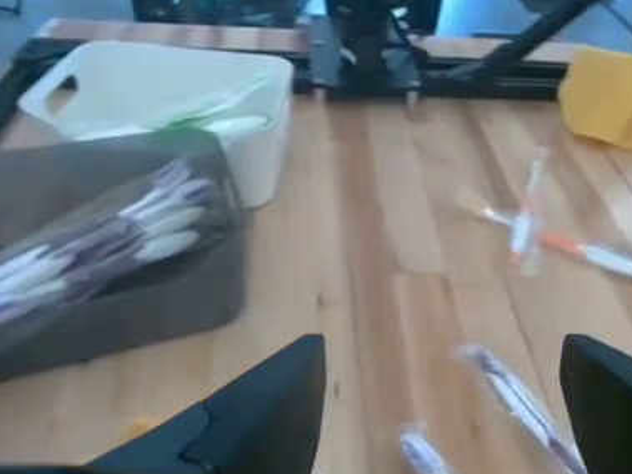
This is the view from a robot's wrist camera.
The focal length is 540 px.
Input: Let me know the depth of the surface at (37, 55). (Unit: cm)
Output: 65.3
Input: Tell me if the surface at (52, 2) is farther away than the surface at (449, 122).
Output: Yes.
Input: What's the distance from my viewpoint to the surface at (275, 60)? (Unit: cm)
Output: 51.3
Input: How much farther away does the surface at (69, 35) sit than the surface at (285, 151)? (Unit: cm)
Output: 19.2
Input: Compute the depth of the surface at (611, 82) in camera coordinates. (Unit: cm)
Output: 55.3
